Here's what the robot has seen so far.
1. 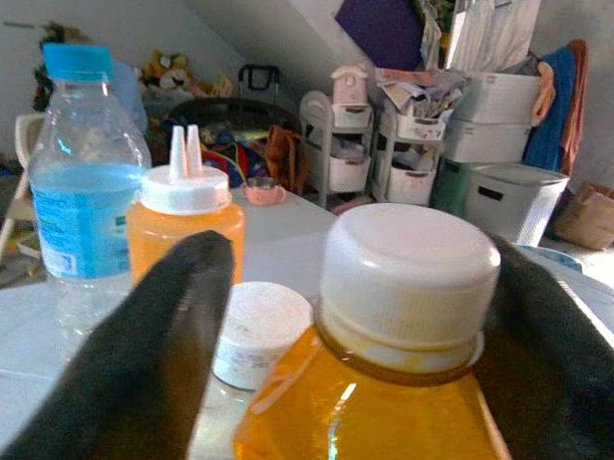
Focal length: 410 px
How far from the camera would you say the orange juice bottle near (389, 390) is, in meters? 0.065 metres
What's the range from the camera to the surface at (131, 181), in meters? 0.229 metres
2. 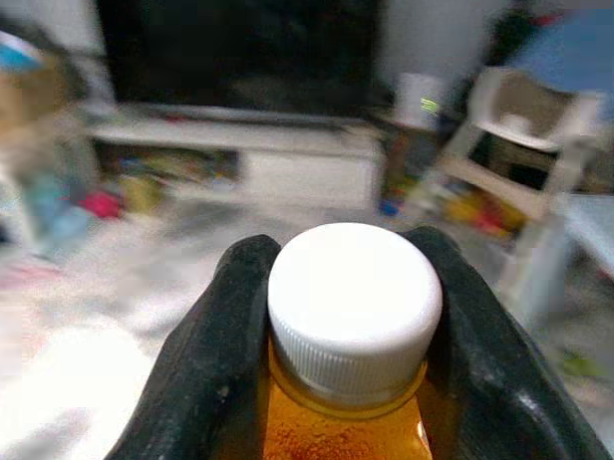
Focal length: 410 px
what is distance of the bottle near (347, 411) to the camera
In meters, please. 0.068 metres
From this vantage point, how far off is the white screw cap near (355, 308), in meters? 0.061 metres
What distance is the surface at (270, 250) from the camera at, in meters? 0.077 metres
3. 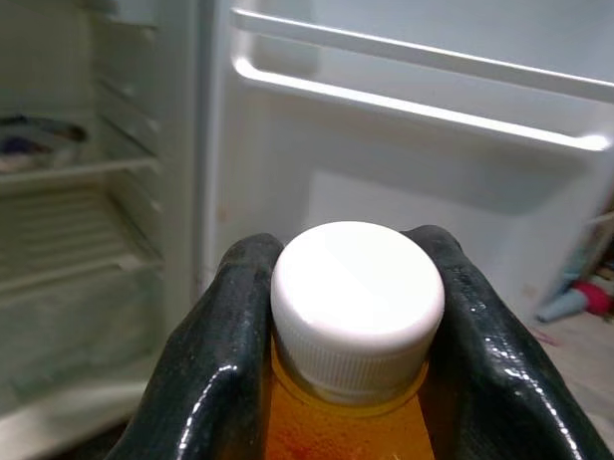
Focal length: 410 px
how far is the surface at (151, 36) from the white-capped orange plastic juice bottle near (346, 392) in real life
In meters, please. 0.540 metres
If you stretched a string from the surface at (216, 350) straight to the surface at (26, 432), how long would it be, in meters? 0.759 metres
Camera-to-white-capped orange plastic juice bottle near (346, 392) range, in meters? 0.065 metres
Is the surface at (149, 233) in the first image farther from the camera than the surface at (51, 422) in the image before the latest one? No
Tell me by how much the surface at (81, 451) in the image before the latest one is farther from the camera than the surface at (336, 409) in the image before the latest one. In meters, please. 0.791 metres
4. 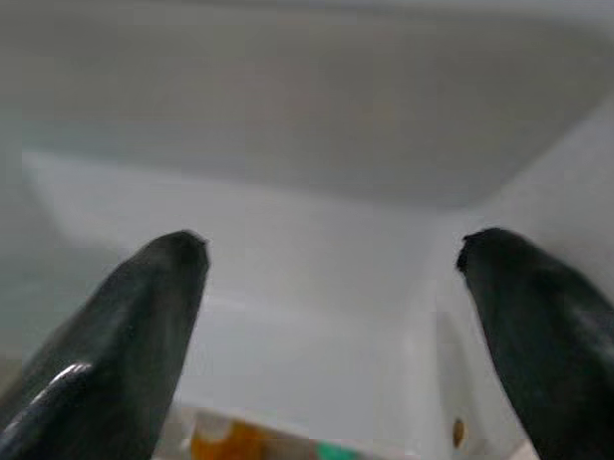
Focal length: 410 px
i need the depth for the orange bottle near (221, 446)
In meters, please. 0.351 metres
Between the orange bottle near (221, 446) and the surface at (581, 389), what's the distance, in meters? 0.353 metres
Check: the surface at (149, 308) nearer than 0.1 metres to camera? Yes
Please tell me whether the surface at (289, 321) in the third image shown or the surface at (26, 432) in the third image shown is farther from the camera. The surface at (26, 432) in the third image shown
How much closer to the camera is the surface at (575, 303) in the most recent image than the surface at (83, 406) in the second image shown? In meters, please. 0.867 metres
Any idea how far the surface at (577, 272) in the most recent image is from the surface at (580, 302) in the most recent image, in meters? 0.007 metres
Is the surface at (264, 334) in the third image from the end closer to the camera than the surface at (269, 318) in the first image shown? Yes
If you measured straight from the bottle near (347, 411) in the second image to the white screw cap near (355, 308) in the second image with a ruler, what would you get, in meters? 0.020 metres
